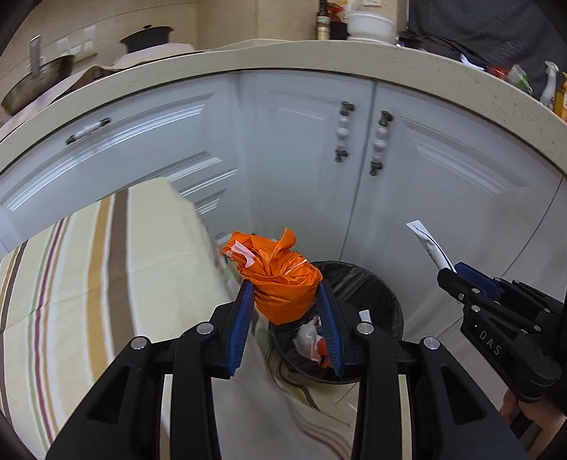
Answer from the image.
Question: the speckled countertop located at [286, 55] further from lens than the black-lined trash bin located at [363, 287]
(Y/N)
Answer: N

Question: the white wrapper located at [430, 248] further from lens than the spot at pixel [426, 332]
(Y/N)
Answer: N

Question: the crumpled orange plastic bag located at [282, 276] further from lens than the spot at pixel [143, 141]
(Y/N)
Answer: N

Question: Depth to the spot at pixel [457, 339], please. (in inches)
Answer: I'd estimate 14.5 inches.

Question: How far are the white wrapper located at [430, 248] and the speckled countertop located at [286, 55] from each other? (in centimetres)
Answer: Just about 42.9 centimetres.

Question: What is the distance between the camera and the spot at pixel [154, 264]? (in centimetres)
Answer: Approximately 20.5 centimetres.

